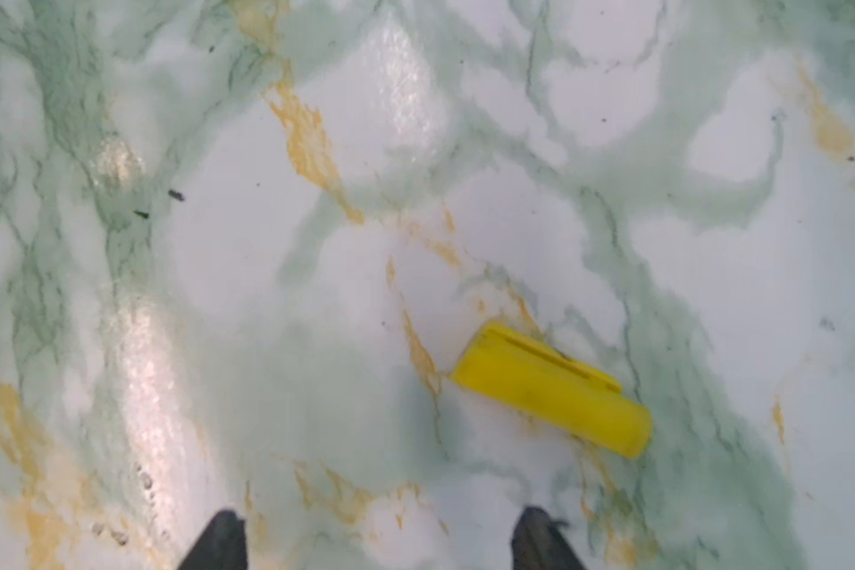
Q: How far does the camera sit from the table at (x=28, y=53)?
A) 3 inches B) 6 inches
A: B
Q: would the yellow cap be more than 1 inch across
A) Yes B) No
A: B
